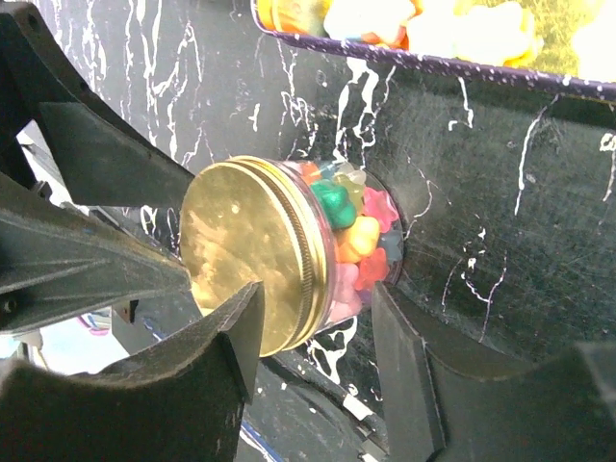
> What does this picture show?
A gripper's dark fingers are around a gold-lidded clear jar of colorful candy-like pieces lying on a black marbled surface, with a container of more colorful pieces at the top.
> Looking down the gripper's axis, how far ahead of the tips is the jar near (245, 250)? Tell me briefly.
About 2.2 centimeters, forward only.
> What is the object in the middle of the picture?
A clear jar with a gold lid
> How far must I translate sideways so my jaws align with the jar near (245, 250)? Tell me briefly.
Roughly 2.9 centimeters to the left.
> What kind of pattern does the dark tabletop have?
White marble-like veins
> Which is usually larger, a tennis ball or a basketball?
A basketball is larger than a tennis ball.
